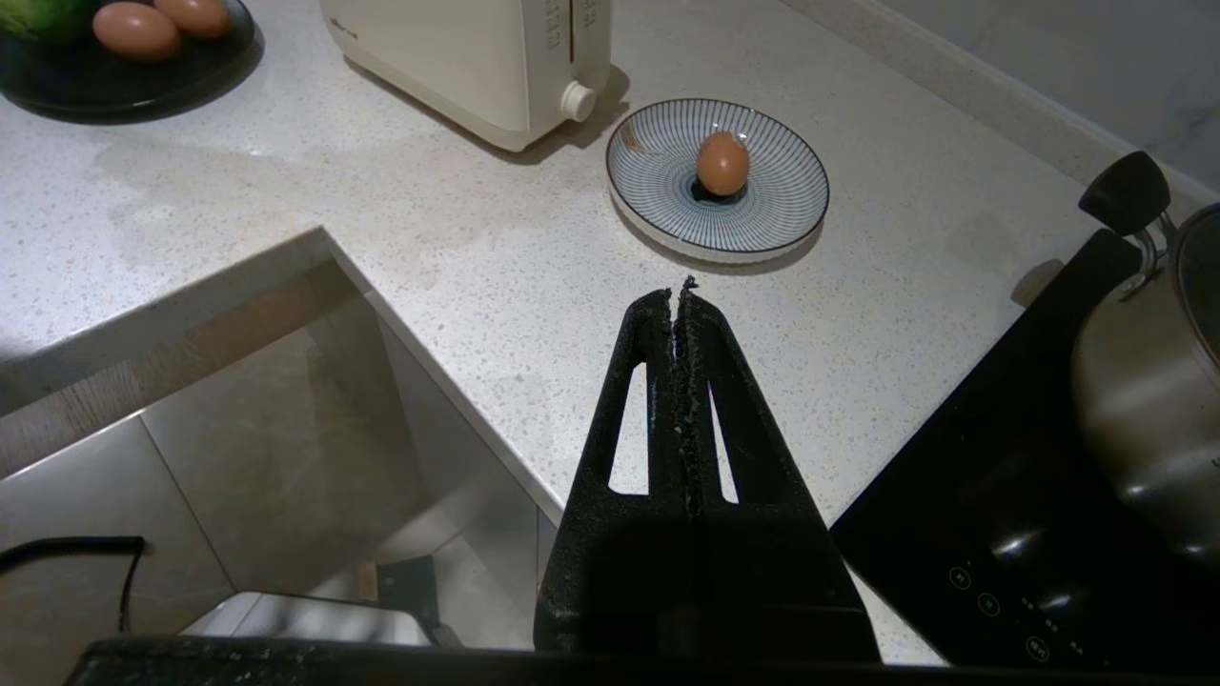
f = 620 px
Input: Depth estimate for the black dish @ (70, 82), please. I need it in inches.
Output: 19.4 inches
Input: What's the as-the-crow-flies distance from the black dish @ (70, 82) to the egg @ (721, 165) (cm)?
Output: 53.1 centimeters
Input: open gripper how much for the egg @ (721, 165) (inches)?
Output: 1.6 inches
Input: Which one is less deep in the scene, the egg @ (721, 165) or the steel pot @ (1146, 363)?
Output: The steel pot
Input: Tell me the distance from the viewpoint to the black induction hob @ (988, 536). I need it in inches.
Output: 14.3 inches
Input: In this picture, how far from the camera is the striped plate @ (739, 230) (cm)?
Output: 48.8 centimeters
